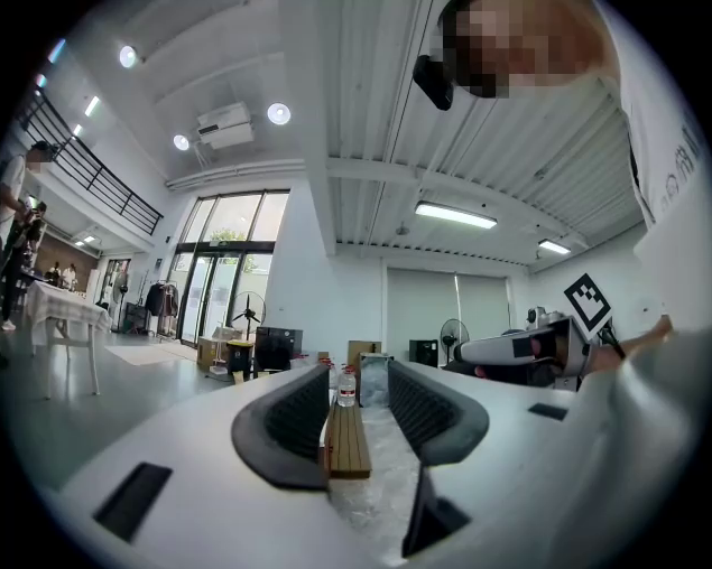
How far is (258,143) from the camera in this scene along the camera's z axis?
349.7 centimetres

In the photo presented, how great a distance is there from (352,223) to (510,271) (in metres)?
4.432

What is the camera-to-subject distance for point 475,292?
11.736ft

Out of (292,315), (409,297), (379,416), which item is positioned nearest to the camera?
(379,416)

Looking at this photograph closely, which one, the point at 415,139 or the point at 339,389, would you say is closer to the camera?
the point at 415,139

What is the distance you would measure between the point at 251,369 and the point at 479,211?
4.411m

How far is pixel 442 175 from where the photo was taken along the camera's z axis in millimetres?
1558

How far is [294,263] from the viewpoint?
3278 mm

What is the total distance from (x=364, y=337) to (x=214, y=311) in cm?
341.4

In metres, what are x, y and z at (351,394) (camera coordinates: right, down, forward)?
(-0.061, 1.522, 2.083)

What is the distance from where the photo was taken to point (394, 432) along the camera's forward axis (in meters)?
1.539

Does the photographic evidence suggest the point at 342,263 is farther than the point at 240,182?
No

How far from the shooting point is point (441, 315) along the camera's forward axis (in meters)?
3.359

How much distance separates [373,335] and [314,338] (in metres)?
1.089

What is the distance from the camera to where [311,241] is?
3.420 metres

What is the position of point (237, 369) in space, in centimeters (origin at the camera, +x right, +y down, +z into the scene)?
(-184.6, 132.1, 214.9)

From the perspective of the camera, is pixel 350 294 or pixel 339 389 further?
pixel 350 294

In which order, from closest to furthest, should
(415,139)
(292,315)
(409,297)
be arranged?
(415,139)
(292,315)
(409,297)

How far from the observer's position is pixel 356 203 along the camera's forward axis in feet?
7.376

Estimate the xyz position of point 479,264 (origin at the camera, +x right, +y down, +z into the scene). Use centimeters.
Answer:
(300.0, -47.7, 356.9)

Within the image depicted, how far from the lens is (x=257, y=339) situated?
213.9cm

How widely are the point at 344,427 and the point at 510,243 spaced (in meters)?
4.321

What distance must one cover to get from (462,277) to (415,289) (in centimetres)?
133.1
